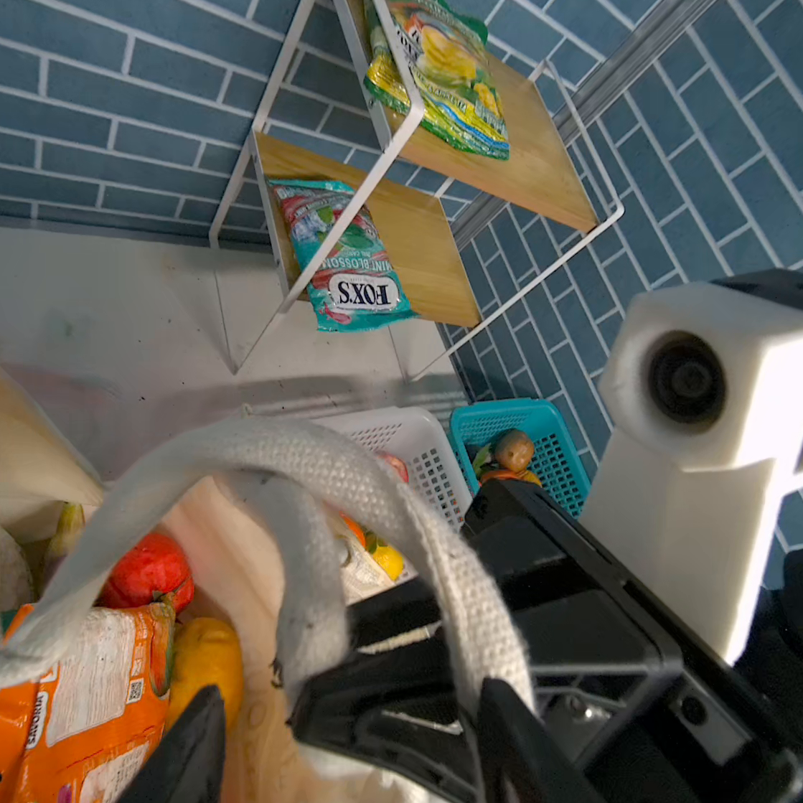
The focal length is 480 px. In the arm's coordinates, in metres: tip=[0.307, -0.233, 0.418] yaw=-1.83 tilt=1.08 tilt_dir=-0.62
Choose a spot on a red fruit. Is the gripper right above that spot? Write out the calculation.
Red fruit: pixel (149, 573)
Going straight down, the gripper lands at: (331, 704)
Offset right in the image: about 0.024 m (measured parallel to the ground, though from here the point appears left of the landing spot)
Offset up in the image: about 0.085 m
Image right, in the arm's axes = (cos(yaw), sin(yaw)) = (cos(-1.83), sin(-1.83)) = (-0.256, -0.967)
Image up, in the arm's axes = (-sin(yaw), cos(yaw)) = (0.967, -0.256)
Move = offset right * image right + offset up * image up = 0.024 * (-0.256, -0.967) + 0.085 * (0.967, -0.256) = (0.076, -0.045) m
New position = tip + move = (0.307, -0.233) + (0.076, -0.045) = (0.383, -0.278) m
Distance to move = sqrt(0.076^2 + (-0.045)^2) = 0.088 m
Lined up (within 0.02 m)? 0.088 >= 0.02, so no
